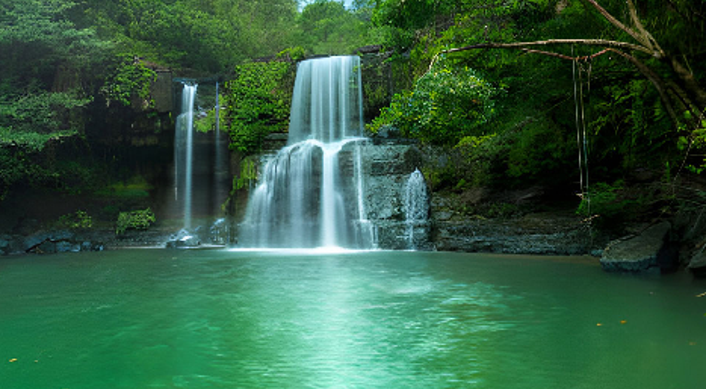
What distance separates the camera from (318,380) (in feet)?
18.2

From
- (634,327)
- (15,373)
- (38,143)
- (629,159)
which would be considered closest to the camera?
(15,373)

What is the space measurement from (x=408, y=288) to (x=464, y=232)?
19.9ft

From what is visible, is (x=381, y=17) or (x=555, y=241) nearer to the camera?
(x=381, y=17)

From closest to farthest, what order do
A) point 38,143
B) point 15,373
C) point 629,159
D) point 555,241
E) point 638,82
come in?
point 15,373, point 638,82, point 629,159, point 555,241, point 38,143

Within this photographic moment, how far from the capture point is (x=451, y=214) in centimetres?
1723

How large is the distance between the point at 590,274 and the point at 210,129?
50.9 feet

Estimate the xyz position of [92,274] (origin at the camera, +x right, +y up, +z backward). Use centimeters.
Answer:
(-565, -174, -1360)

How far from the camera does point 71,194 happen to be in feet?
73.8

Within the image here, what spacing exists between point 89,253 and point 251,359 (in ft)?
47.8

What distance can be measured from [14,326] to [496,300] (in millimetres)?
6570

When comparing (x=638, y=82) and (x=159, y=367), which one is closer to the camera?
(x=159, y=367)

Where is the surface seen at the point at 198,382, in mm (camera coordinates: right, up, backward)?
(-1347, -1636, -5496)

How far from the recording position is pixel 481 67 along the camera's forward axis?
1069cm

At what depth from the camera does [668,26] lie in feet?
26.6

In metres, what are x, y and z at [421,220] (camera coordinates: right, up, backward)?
(1.94, -0.74, -18.15)

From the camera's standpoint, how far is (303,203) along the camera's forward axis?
2028cm

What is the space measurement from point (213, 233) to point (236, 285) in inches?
409

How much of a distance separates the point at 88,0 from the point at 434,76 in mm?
19413

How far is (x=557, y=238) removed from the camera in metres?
15.2

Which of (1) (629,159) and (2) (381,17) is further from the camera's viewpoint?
(1) (629,159)

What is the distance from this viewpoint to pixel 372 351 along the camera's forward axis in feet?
21.3

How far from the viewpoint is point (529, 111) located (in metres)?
12.8
